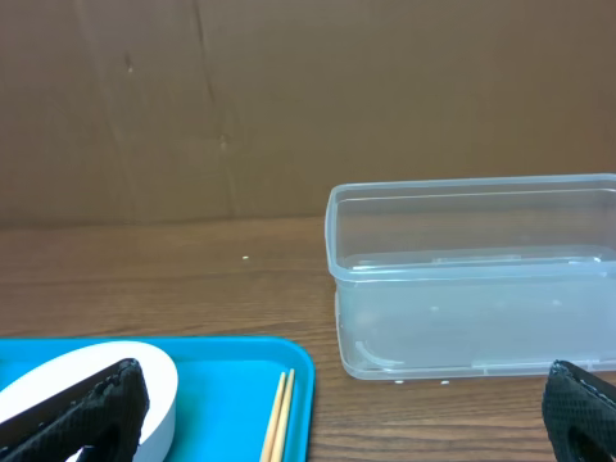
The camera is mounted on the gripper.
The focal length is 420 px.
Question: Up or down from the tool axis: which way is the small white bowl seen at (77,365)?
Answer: Down.

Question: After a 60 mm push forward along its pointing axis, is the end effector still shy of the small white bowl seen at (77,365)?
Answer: Yes.

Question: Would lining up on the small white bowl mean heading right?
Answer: No.

